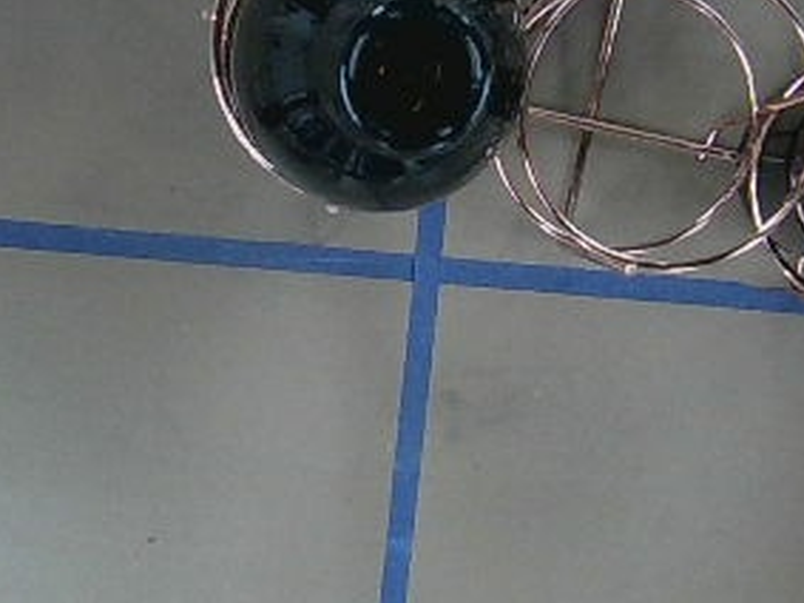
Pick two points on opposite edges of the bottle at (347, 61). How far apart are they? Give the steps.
Physical size ≈ 6.9 cm
Endpoints: (231, 61), (527, 61)
Apparent size = 527 − 231 = 296 px
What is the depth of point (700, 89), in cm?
46.9
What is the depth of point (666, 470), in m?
0.487
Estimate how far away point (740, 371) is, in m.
0.483
